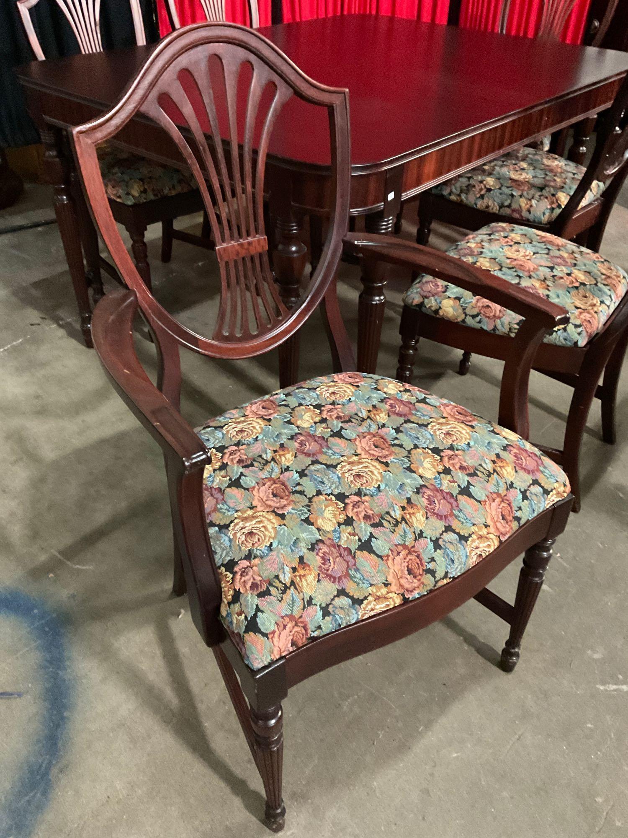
Can you measure the spot at pixel <366, 608> to the curved chair arm at <175, 456>?
A: 0.43 metres B: 0.86 metres C: 0.61 metres D: 0.31 metres
=> D
Please compute the straight-line distance between the chair arm rest at <457, 276> and the chair back rail at <225, 174>.
A: 0.37 metres B: 0.23 metres
=> A
Between the curved chair arm at <175, 456> and the chair back rail at <225, 174>, which is nearer the lens?
A: the curved chair arm B: the chair back rail
=> A
